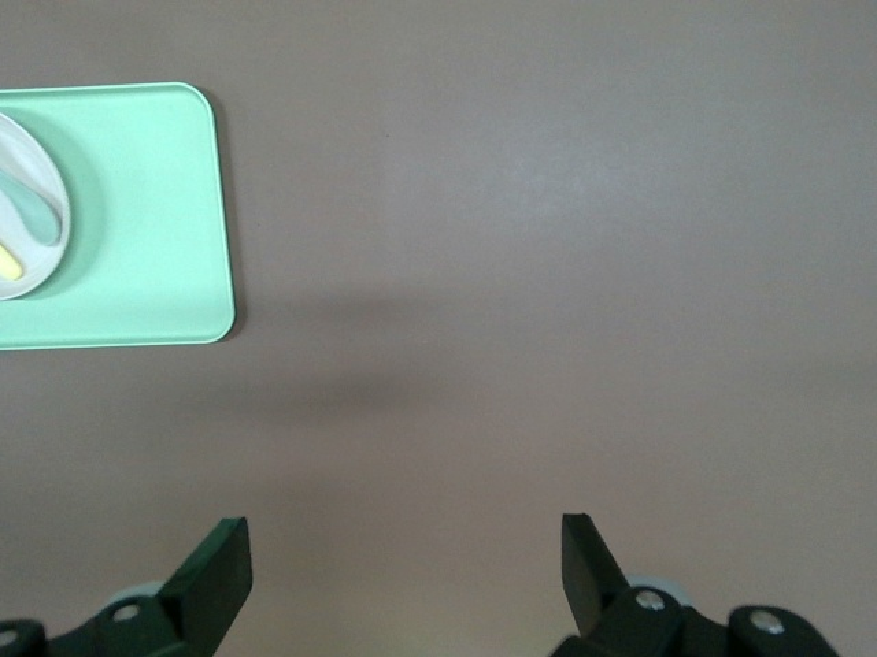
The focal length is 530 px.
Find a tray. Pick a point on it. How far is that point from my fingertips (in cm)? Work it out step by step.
Where the fingertips would meet: pixel (407, 523), depth ~ 16.4 cm
Tray: pixel (141, 277), depth ~ 56.7 cm
Ahead = object depth - fingertip depth = 56.7 - 16.4 = 40.3 cm
Right of the fingertips ~ -31.2 cm
Down from the fingertips ~ -11.7 cm
Straight-line distance = sqrt(ahead**2 + right**2 + down**2) = sqrt(40.3**2 + (-31.2)**2 + (-11.7)**2) = 52.3 cm
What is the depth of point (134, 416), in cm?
59.8
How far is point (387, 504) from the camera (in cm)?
60.8
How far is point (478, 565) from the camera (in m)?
0.619
